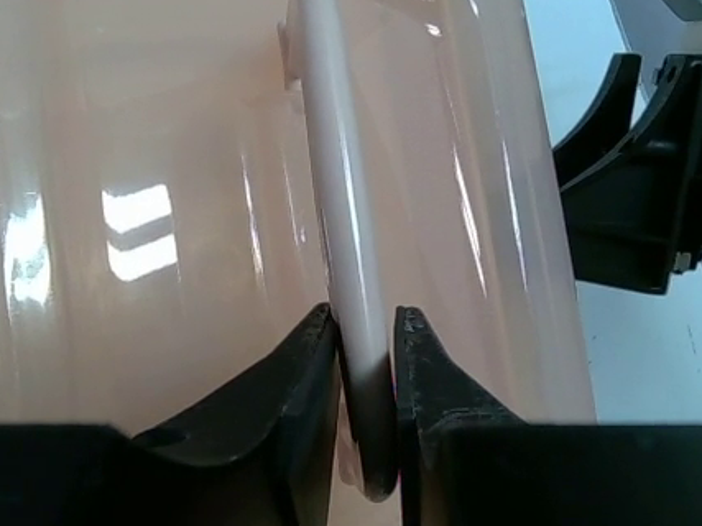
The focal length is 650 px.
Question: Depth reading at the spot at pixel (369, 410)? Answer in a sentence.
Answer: Its depth is about 12.6 centimeters.

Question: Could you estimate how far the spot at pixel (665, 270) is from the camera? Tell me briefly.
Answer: About 27.1 centimeters.

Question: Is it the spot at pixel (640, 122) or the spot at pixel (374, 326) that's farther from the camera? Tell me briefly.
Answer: The spot at pixel (640, 122), I'd say.

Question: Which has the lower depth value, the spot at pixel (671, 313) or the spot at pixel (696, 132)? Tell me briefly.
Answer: The spot at pixel (696, 132), it seems.

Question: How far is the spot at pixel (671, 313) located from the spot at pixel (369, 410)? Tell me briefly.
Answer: approx 52.9 centimeters

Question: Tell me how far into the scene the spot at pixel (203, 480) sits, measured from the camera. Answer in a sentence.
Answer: The depth is 4.7 centimeters.

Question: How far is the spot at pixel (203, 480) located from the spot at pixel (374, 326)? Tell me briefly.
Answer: Around 8.2 centimeters, point to point.

